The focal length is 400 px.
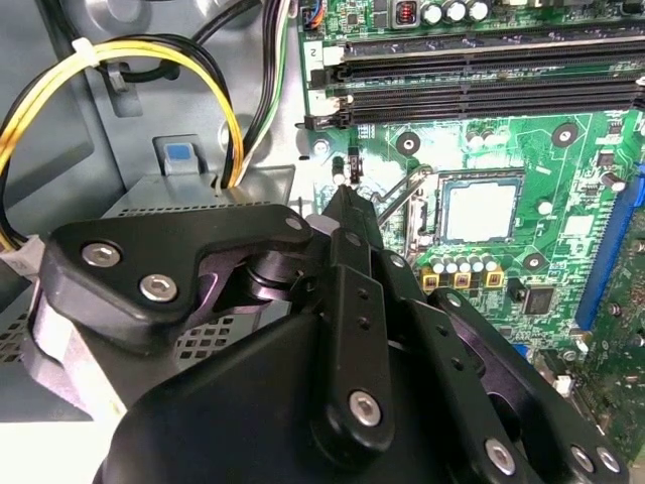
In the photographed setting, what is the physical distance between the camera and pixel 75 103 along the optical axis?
0.633 ft

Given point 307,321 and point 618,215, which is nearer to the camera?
point 307,321

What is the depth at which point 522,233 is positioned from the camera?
0.729 ft

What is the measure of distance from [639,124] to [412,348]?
0.179 m

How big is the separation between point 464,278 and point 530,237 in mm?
43

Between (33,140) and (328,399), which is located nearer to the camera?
(328,399)

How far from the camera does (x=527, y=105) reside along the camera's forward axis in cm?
18.1

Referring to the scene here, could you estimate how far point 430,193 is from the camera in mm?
209

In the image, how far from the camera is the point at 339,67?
0.167 meters

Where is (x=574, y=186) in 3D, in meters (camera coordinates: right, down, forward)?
(0.132, -0.027, 0.206)

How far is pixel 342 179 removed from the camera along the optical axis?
0.681 feet

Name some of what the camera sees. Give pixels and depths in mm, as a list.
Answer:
- cpu [481,209]: 209 mm

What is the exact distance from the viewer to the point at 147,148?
0.216 m

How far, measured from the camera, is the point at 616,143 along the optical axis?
19.3 cm

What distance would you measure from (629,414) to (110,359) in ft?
0.841

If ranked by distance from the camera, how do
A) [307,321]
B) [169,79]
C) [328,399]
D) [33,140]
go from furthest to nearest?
[169,79], [33,140], [307,321], [328,399]

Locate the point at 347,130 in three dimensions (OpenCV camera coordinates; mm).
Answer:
(13, -53, 196)

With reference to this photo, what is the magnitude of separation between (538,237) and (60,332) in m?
0.228
